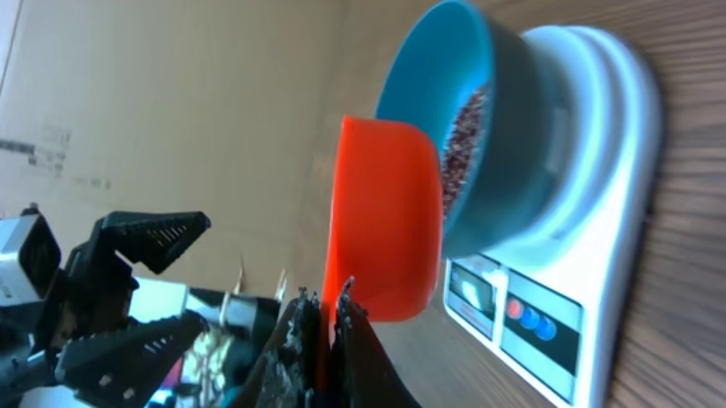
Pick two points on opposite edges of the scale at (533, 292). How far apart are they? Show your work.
Real size ≈ 21.6 cm
Edge pixels: (517, 373), (592, 28)
Apparent size = √((592 - 517)² + (373 - 28)²) = 353 px
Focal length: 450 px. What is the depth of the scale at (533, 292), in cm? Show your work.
Distance from the camera = focal length · real size / apparent size = 450 · 21.6 / 353 = 27.5 cm
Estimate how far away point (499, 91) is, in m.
0.21
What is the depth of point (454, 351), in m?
0.37
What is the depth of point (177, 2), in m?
0.95
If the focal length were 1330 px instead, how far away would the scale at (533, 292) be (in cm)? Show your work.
Distance from the camera = focal length · real size / apparent size = 1330 · 21.6 / 353 = 81.4 cm
